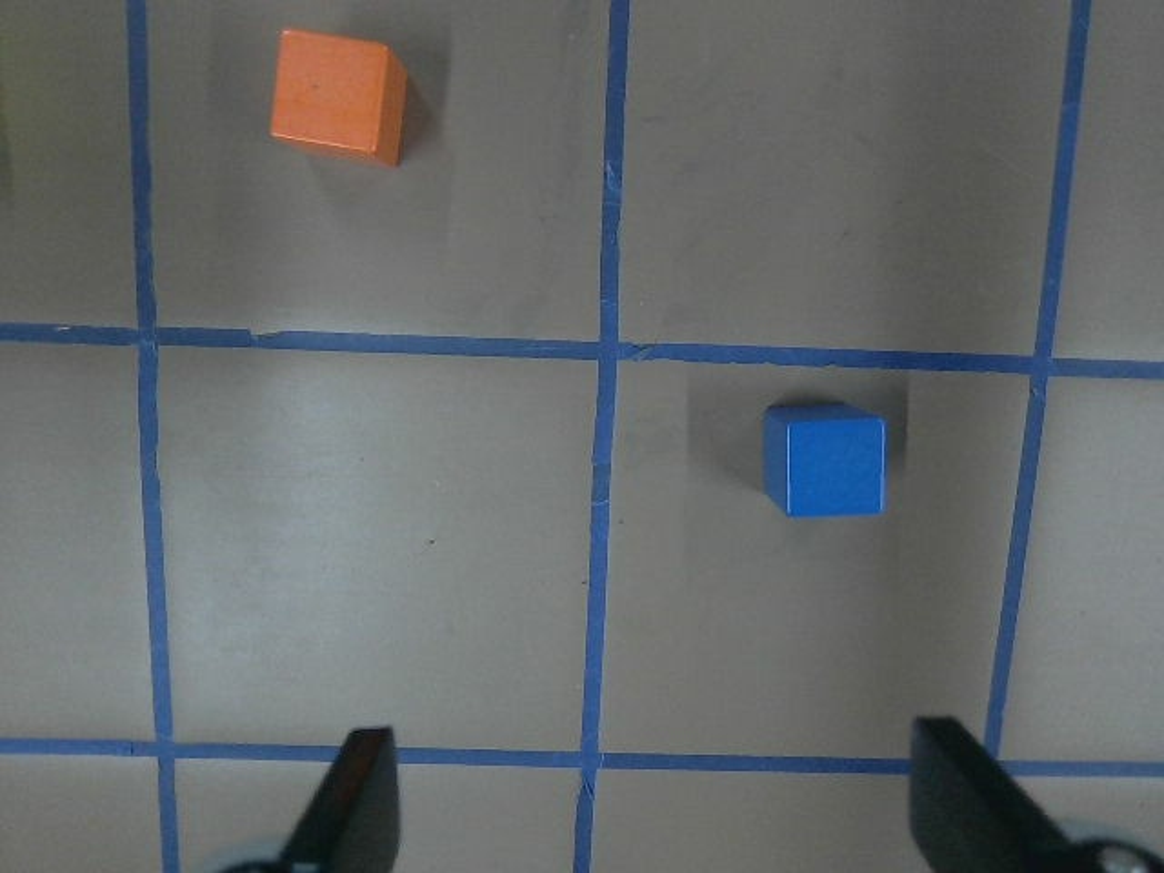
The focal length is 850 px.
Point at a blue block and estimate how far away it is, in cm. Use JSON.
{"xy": [822, 450], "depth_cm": 41.2}
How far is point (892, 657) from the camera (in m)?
0.484
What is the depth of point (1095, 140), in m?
0.439
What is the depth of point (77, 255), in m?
0.438
